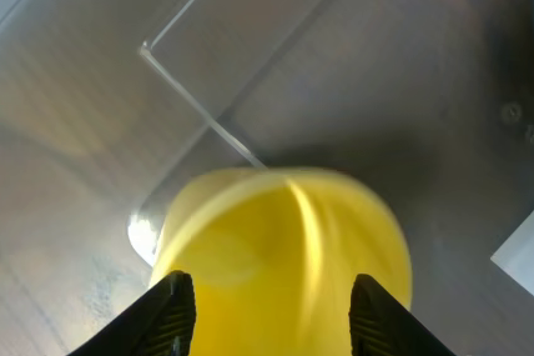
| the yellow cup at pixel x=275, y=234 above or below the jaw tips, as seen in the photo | above |
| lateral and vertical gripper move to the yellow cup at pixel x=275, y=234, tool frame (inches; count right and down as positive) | [0.1, 1.5] |
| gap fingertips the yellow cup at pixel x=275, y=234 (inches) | 3.6 |
